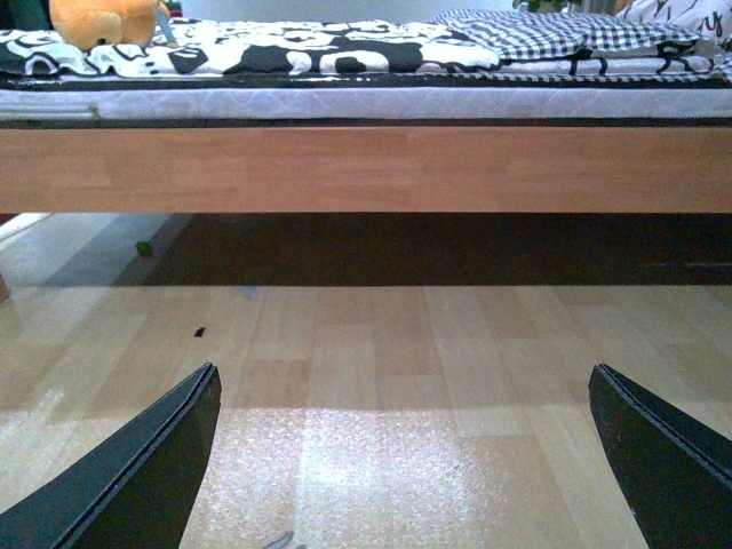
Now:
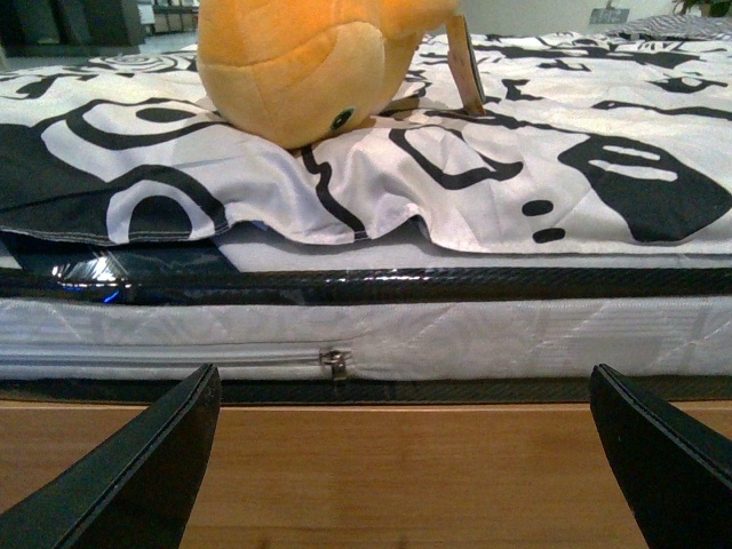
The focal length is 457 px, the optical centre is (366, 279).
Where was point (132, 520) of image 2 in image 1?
on the gripper
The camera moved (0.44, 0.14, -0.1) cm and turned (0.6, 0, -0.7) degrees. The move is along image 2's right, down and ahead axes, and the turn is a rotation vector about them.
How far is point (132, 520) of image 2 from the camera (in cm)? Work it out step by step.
In image 1: it moves with the camera, so can't triangulate
Estimated depth ≈ 6.8 cm
